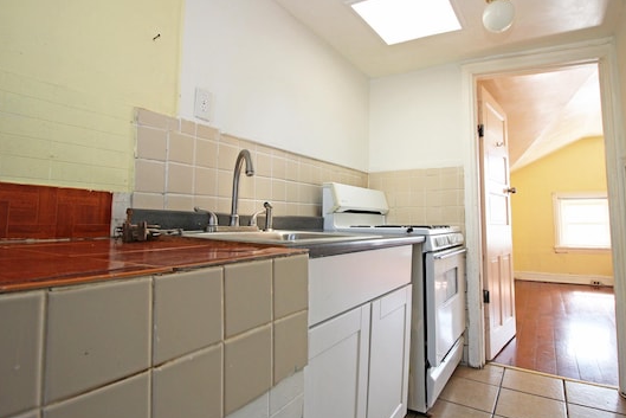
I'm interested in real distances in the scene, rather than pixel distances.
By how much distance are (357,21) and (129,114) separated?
1401 mm

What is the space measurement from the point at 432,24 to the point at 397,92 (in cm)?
72

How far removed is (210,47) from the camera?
4.71ft

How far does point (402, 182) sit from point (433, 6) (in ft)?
3.95

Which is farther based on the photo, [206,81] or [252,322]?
[206,81]

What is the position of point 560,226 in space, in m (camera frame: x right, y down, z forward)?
(4.17, 0.29, 5.52)

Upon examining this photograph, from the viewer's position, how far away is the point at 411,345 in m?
1.67

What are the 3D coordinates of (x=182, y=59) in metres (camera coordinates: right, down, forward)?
(-0.50, -0.58, 1.33)

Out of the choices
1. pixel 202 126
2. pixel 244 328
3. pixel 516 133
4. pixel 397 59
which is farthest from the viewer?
pixel 516 133

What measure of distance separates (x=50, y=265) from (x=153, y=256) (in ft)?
0.49

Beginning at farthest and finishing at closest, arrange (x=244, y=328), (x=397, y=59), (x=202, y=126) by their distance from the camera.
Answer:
(x=397, y=59)
(x=202, y=126)
(x=244, y=328)

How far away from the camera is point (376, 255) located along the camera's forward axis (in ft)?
3.89

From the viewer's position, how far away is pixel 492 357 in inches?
92.9

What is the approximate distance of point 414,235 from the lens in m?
1.68

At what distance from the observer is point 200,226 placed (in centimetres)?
135

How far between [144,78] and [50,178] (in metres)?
0.45

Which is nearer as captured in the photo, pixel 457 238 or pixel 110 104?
pixel 110 104

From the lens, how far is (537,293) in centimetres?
461

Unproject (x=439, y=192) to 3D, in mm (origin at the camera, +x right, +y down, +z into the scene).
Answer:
(917, -122, 2406)

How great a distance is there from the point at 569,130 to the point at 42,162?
5.92m

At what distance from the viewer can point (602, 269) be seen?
5.15m

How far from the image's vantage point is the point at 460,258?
2.18 metres

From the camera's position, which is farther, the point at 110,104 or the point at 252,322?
the point at 110,104
